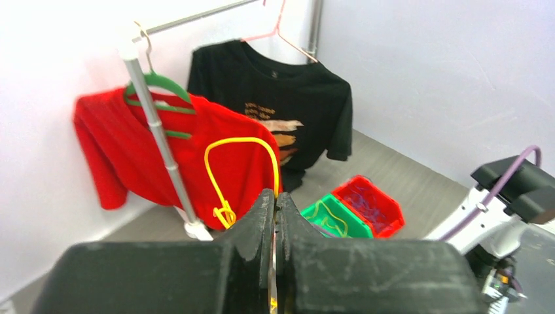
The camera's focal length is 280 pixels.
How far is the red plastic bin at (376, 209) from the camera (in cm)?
73.2
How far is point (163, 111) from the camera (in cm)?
51.9
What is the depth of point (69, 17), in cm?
50.5
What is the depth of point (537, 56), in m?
0.657
